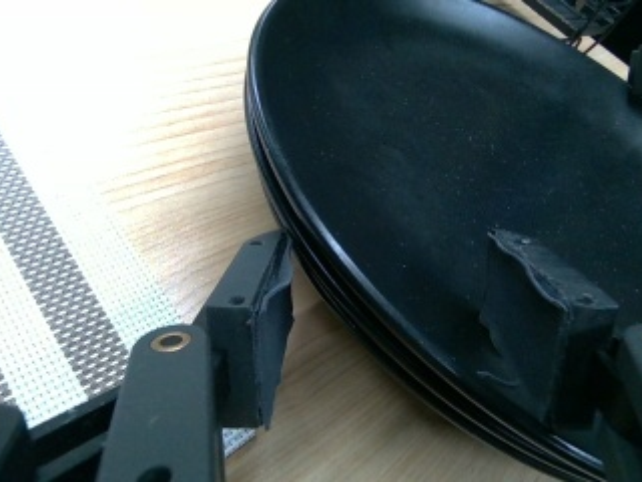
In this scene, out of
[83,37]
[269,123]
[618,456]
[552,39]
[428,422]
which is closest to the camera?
[618,456]

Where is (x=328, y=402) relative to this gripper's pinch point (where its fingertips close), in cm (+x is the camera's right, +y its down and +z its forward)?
(-1.5, 3.5, 0.3)

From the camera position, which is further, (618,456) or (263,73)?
(263,73)

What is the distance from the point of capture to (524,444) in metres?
0.075

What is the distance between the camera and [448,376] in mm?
75

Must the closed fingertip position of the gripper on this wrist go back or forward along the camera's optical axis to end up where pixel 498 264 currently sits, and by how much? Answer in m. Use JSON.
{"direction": "back", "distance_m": 0.025}

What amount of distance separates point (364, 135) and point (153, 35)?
0.350ft

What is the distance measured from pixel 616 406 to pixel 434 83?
150 millimetres

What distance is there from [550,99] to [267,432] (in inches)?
7.46

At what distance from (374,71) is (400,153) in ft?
0.130

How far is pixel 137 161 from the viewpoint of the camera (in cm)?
14.4

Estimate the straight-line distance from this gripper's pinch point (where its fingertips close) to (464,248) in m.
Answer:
0.031

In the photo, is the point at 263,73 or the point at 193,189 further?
the point at 193,189

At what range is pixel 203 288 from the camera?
0.124 m

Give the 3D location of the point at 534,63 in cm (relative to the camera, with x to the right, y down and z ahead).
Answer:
(10.3, -8.6, 20.3)

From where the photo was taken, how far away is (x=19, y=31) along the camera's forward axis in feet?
0.534

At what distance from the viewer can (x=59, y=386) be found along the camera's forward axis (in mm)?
99

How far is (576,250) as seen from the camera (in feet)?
0.496

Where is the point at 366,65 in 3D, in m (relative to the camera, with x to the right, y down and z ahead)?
(0.018, -0.068, 0.167)

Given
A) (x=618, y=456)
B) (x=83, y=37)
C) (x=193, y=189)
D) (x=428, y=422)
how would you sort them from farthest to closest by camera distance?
1. (x=83, y=37)
2. (x=193, y=189)
3. (x=428, y=422)
4. (x=618, y=456)

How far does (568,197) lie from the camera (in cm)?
16.9

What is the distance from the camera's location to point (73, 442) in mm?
64

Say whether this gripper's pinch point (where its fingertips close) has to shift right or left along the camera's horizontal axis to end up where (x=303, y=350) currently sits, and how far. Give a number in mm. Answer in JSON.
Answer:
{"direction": "left", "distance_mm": 22}

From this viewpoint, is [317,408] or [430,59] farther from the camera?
[430,59]

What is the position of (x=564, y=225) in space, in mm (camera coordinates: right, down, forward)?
(92, -6, 158)

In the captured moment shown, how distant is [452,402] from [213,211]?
0.093 m

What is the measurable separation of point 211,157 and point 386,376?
9.4cm
